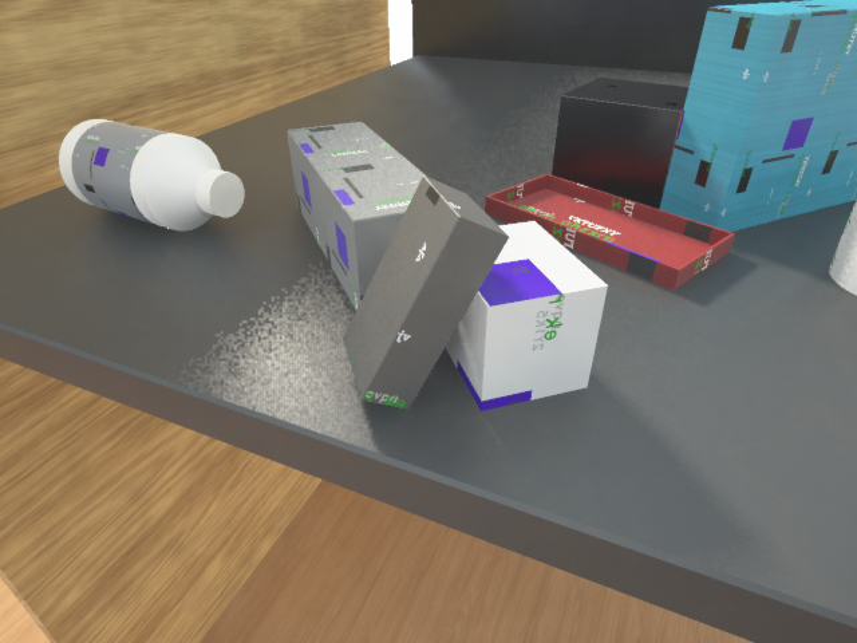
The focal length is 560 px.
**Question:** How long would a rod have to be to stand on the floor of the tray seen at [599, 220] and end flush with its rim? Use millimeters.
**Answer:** 11 mm

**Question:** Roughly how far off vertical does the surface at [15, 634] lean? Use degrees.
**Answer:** 90 degrees

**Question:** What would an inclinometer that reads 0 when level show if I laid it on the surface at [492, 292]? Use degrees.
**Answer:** 0 degrees

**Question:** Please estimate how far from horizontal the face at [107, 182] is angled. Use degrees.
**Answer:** 81 degrees

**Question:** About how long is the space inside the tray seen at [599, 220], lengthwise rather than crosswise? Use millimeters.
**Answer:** 151 mm

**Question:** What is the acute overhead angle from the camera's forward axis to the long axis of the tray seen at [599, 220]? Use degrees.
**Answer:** 41 degrees

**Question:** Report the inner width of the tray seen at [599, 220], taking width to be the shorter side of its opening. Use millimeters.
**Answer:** 69 mm

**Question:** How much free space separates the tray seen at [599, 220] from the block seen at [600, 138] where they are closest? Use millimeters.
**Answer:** 7 mm

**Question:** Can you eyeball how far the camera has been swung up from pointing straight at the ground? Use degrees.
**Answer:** 56 degrees

